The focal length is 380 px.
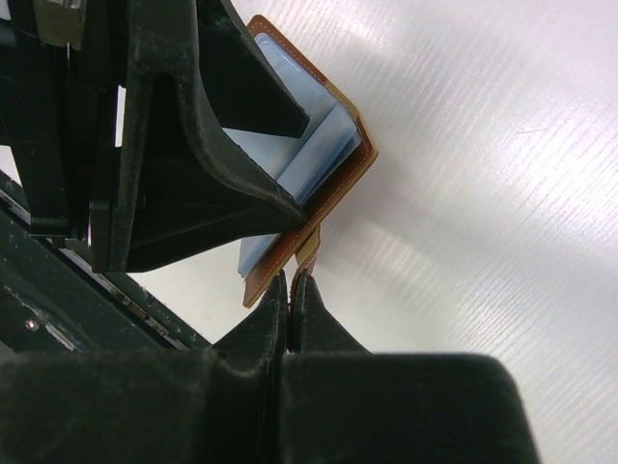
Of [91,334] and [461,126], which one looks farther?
[91,334]

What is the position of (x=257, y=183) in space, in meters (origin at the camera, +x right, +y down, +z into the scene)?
(-0.018, -0.017, 0.126)

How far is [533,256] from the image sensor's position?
0.204 metres

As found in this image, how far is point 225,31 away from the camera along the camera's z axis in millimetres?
140

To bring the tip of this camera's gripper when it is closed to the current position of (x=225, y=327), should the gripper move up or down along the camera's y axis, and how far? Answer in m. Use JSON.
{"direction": "down", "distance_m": 0.049}

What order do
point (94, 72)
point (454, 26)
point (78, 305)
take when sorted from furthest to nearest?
point (78, 305), point (454, 26), point (94, 72)

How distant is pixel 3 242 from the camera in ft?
1.117

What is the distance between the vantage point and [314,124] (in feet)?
0.707

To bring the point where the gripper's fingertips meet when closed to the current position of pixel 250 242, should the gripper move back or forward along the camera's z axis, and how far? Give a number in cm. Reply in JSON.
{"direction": "forward", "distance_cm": 5.2}

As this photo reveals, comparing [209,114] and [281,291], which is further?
[281,291]

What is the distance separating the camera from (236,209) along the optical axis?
14.1cm

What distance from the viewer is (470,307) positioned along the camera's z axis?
0.721 feet

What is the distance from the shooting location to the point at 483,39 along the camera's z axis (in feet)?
0.626

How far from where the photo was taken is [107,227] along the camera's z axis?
10.9 cm

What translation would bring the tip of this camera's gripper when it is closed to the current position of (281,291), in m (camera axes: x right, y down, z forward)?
(-0.004, -0.001, -0.025)

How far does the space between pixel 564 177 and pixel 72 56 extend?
21.2 cm

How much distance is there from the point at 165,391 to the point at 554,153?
216 millimetres

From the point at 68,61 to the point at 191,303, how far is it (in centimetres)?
22.3

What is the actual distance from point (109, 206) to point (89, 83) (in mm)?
31

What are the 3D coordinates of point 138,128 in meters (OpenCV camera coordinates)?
(-0.035, -0.022, 0.077)

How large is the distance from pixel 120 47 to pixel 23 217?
32.5cm

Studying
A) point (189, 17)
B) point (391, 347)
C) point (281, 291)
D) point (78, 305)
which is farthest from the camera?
point (78, 305)

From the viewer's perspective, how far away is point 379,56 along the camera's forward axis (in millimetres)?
208

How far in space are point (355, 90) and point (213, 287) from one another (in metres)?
0.166

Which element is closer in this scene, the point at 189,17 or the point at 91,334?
the point at 189,17

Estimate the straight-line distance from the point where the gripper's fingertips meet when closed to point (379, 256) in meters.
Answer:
0.095

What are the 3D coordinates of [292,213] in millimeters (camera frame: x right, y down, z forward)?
(-8, -9, 158)
